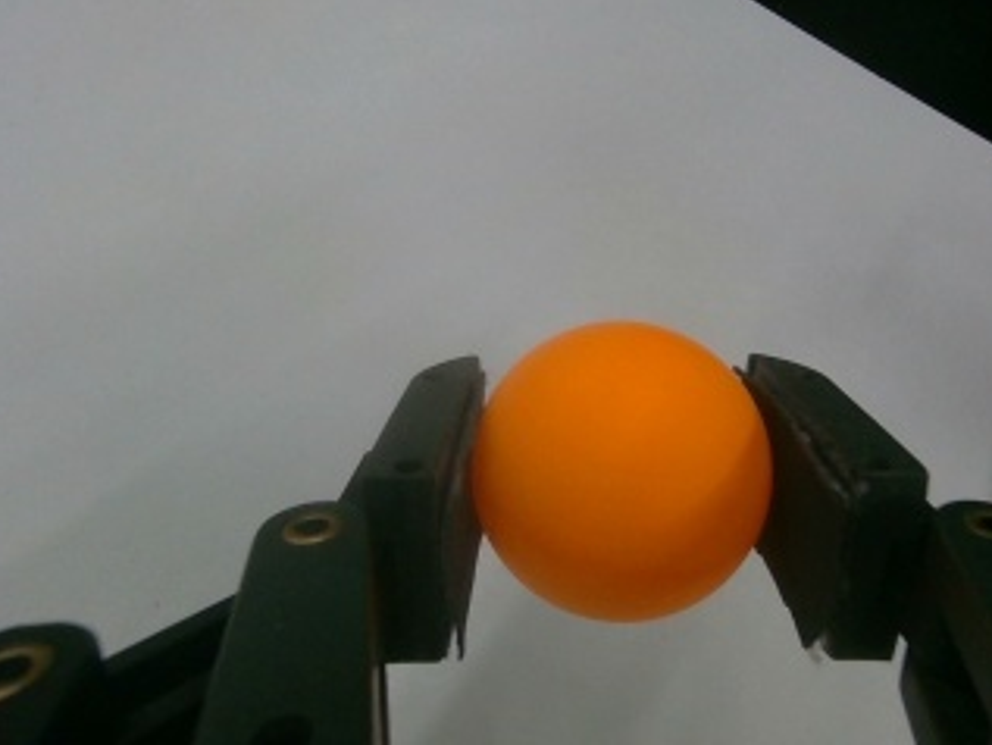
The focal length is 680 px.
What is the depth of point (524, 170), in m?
0.260
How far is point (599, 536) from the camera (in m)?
0.068
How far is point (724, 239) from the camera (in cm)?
26.8
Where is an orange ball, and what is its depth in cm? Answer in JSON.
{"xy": [624, 461], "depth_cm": 6.7}
